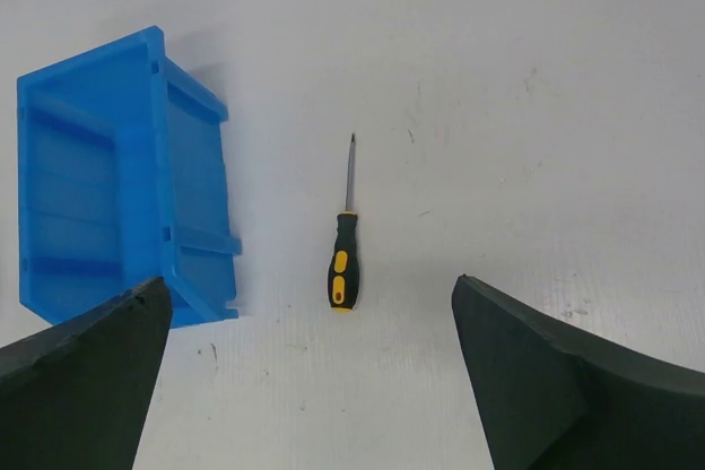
(1) Test item: indicate whether the thin shaft at 354,133 is located left or right of the gripper.
(a) right
(b) left
Solution: (a)
(2) Give the horizontal offset in the image from the fingertips to the screwdriver.
(a) left: 25 mm
(b) right: 25 mm
Solution: (b)
(3) How far is the rectangular translucent blue plastic bin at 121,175 laterally from where the fingertips are?
(a) left: 207 mm
(b) right: 207 mm
Solution: (a)
(4) The rectangular translucent blue plastic bin — how far ahead of the fingertips along the approach axis?
(a) 145 mm
(b) 289 mm
(c) 73 mm
(d) 575 mm
Solution: (b)
(5) Advance the TCP 300 mm along its approach direction: would it remain short of the screwdriver?
(a) Yes
(b) No
Solution: (b)
